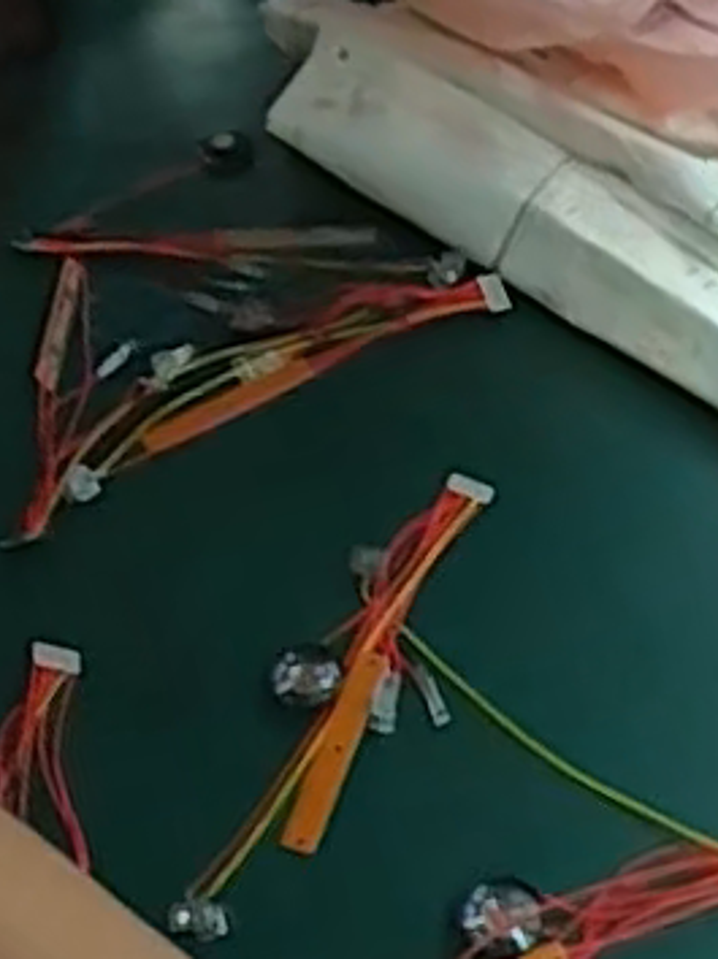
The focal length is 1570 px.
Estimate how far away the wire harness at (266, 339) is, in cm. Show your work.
Edges: (2, 543), (508, 295)
Physical size: about 25.8 cm
Apparent size = sqrt((508 - 2)^2 + (543 - 295)^2) = 564 px
Depth = focal length * physical size / apparent size = 1570 * 25.8 / 564 = 71.8 cm
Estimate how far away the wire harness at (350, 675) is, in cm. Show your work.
Edges: (493, 493), (168, 922)
Physical size: about 19.7 cm
Apparent size = sqrt((493 - 168)^2 + (922 - 493)^2) = 538 px
Depth = focal length * physical size / apparent size = 1570 * 19.7 / 538 = 57.5 cm
